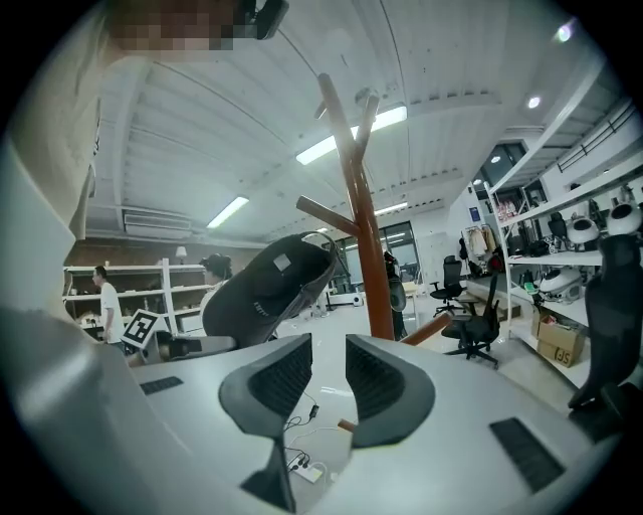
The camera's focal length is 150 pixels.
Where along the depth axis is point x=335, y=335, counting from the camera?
3.074 m
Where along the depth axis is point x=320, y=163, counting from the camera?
2.053 m
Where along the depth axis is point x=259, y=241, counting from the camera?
4.621 m
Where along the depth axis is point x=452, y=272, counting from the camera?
2.582 m
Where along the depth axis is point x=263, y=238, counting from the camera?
4.689 m
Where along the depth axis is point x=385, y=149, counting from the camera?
1.869 m
